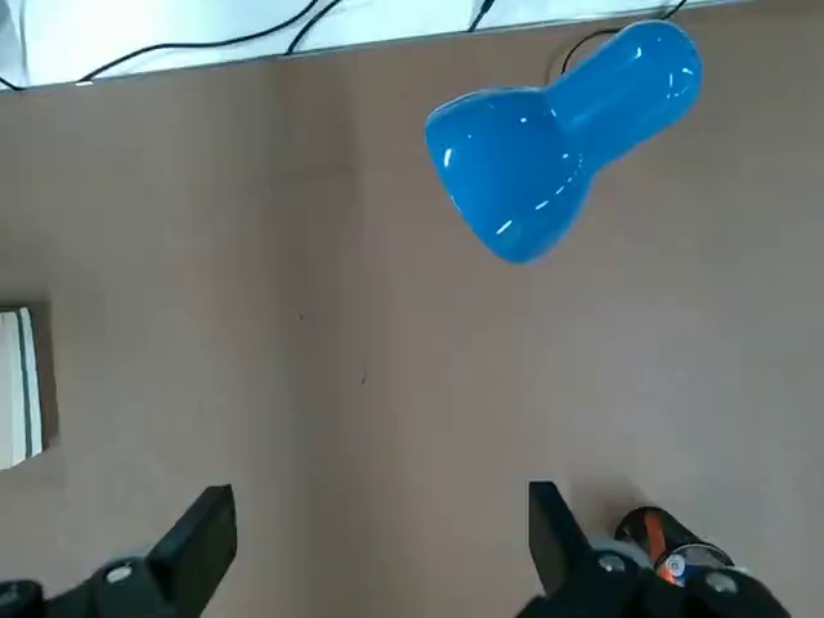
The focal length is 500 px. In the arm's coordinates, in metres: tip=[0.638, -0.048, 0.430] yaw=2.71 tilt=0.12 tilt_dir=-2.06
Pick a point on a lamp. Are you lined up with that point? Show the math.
Lamp: at (519, 153)
Going straight down, the gripper lands at: (405, 360)
Error right in the image: about 0.066 m
Error up in the image: about 0.137 m
Image right, in the arm's axes = (cos(yaw), sin(yaw)) = (cos(2.71), sin(2.71)) = (-0.908, 0.418)
Image up, in the arm's axes = (-sin(yaw), cos(yaw)) = (-0.418, -0.908)
Move = error right * image right + error up * image up = 0.066 * (-0.908, 0.418) + 0.137 * (-0.418, -0.908) = (-0.117, -0.097) m
Target = tip + move = (0.638, -0.048) + (-0.117, -0.097) = (0.521, -0.145) m
Distance to move = sqrt((-0.117)^2 + (-0.097)^2) = 0.152 m
Lined up (within 0.02 m)? 0.152 >= 0.02, so no
